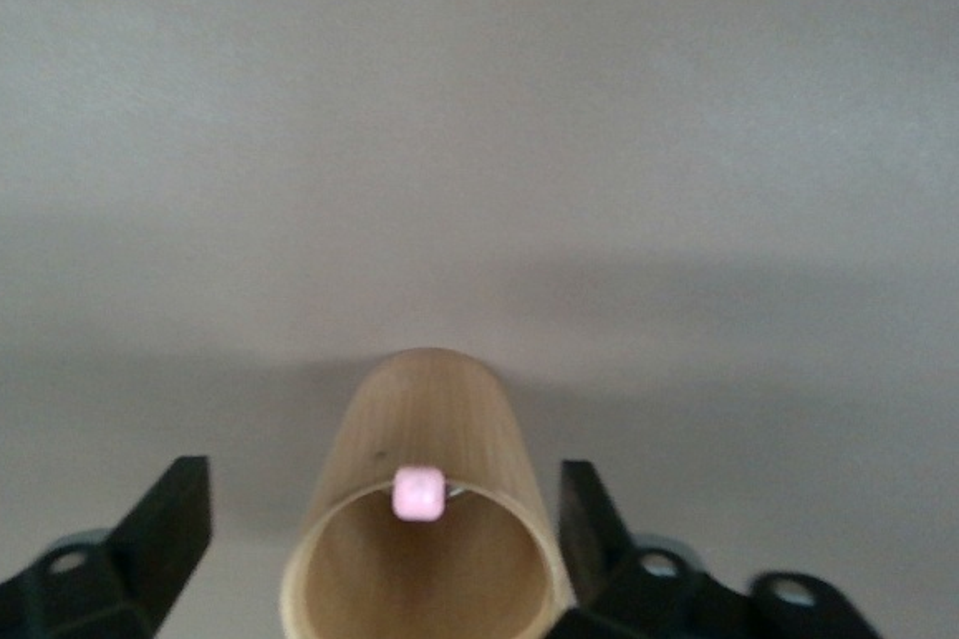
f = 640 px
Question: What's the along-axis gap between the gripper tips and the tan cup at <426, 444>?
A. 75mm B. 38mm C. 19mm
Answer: B

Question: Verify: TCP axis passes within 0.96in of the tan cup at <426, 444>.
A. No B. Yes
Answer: B

